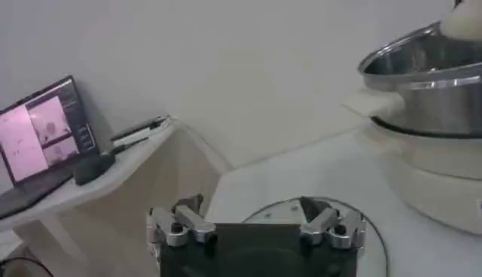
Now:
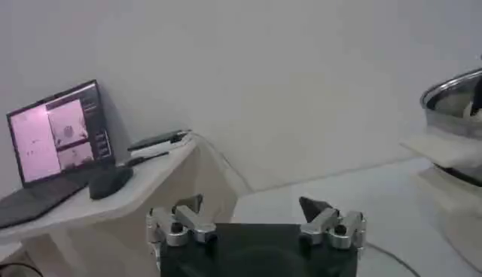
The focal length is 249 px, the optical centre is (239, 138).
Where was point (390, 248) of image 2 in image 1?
[347, 199]
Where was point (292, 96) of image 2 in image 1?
[260, 74]
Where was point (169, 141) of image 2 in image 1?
[148, 127]
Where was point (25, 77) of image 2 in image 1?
[0, 79]
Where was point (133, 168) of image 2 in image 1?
[116, 155]
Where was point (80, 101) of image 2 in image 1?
[59, 98]
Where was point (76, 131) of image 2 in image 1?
[59, 127]
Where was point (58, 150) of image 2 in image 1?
[43, 147]
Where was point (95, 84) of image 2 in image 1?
[71, 80]
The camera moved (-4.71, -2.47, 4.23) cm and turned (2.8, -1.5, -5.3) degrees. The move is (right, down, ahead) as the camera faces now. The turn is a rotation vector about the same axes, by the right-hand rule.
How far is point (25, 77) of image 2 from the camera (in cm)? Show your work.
In image 1: (0, 79)
Lens distortion: small
With the camera's turn undone = (0, 79) rotated by (-2.8, 1.5, 5.3) degrees = (21, 72)
Shift in y = 72 - 77 = -5 px, too small to triangulate
Estimated depth: about 77.0 cm
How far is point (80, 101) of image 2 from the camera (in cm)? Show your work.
In image 1: (59, 98)
Lens distortion: small
With the camera's turn undone = (59, 98) rotated by (-2.8, 1.5, 5.3) degrees = (74, 95)
Shift in x = 74 - 80 = -6 px, too small to triangulate
Estimated depth: about 72.4 cm
